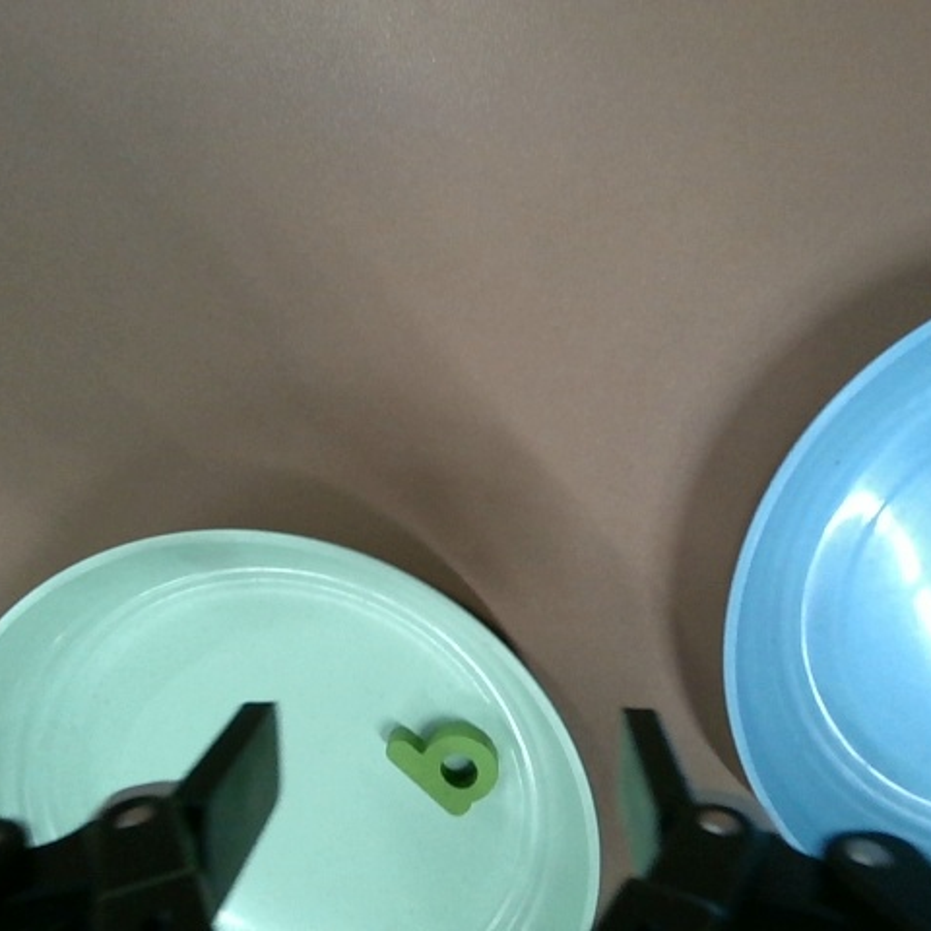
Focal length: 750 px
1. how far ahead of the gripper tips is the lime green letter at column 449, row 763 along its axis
0.060 metres
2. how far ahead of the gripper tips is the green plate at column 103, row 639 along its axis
0.058 metres
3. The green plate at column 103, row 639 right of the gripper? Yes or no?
no
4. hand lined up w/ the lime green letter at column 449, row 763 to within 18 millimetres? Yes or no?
no
